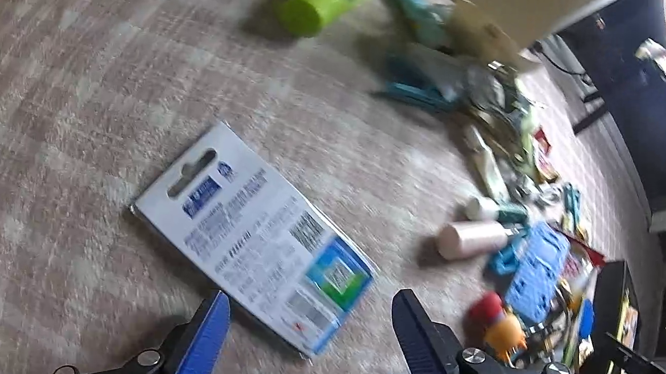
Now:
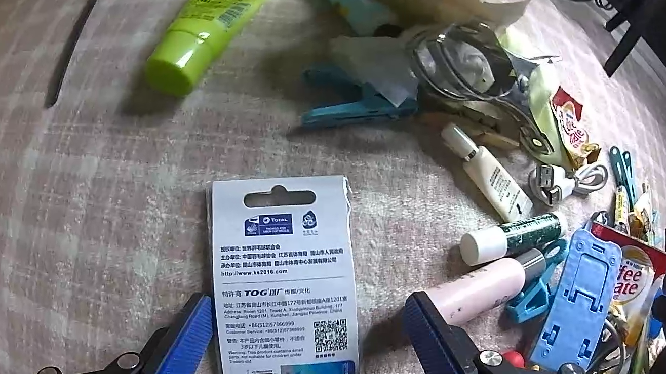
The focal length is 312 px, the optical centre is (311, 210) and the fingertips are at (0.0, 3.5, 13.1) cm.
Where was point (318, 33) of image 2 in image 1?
[394, 34]
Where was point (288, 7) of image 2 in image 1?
[375, 7]
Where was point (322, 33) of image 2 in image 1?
[396, 35]
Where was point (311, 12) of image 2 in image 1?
[391, 17]
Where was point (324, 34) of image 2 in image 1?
[398, 36]
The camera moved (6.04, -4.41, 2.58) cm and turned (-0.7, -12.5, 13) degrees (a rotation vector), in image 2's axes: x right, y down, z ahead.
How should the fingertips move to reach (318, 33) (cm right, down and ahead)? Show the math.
In image 1: (394, 34)
Lens distortion: too large to triangulate
Depth ≈ 13.6 cm
Right of the camera ≈ 0.3 cm
Down from the camera ≈ -8.7 cm
Offset = (right, down, depth) - fingertips = (0.3, -8.7, 13.6) - (0.0, 3.5, 13.1) = (0.3, -12.2, 0.5) cm
Between the fingers? no
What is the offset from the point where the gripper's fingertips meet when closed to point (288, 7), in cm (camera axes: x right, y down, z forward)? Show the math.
In image 1: (375, 7)
Lens distortion: too large to triangulate
Depth ≈ 13.9 cm
Right of the camera ≈ -1.2 cm
Down from the camera ≈ -10.8 cm
Offset = (right, down, depth) - fingertips = (-1.2, -10.8, 13.9) - (0.0, 3.5, 13.1) = (-1.2, -14.3, 0.8) cm
Between the fingers? no
